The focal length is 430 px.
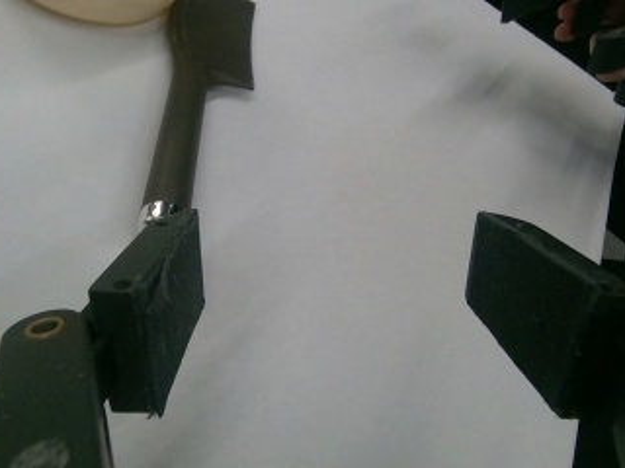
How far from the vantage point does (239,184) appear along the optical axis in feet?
0.678

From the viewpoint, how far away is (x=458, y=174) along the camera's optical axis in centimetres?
28.8

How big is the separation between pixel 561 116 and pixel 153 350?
1.445 feet

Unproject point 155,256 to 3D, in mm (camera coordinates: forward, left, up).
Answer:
(78, 30, -4)

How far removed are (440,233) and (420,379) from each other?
9.1 cm

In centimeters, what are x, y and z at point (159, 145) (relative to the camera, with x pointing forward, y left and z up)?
(18.2, 6.7, 3.9)

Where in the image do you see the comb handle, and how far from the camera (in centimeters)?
(176, 117), 19.2 centimeters

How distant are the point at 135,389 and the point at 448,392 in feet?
0.513

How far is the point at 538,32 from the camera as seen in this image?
0.517m

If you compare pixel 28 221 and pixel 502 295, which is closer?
pixel 502 295

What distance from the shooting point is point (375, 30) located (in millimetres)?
356

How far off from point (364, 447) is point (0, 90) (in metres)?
0.216

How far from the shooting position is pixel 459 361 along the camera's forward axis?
20.3 cm

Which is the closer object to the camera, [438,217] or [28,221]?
[28,221]

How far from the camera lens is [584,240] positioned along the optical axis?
0.305 m

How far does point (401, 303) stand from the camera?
8.17 inches

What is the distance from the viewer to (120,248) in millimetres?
164

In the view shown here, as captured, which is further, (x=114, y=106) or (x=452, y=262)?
(x=452, y=262)
